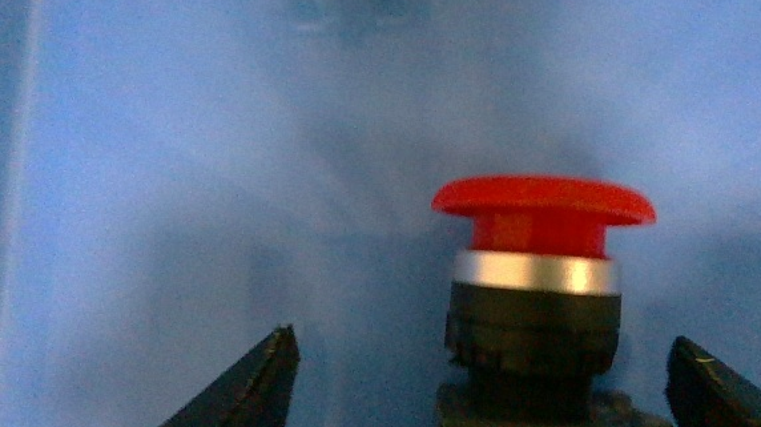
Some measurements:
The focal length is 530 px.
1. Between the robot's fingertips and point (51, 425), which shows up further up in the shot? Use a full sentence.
The robot's fingertips are further up in the shot.
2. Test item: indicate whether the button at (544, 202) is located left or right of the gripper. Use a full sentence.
The button at (544, 202) lies to the gripper's right.
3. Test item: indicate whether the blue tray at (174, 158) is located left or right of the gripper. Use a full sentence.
The blue tray at (174, 158) lies to the gripper's left.
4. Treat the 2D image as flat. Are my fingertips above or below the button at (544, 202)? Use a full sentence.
In the 2D image, the fingertips are below the button at (544, 202).
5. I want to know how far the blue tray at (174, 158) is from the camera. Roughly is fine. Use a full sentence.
The distance between the lens and the blue tray at (174, 158) is 5 inches.
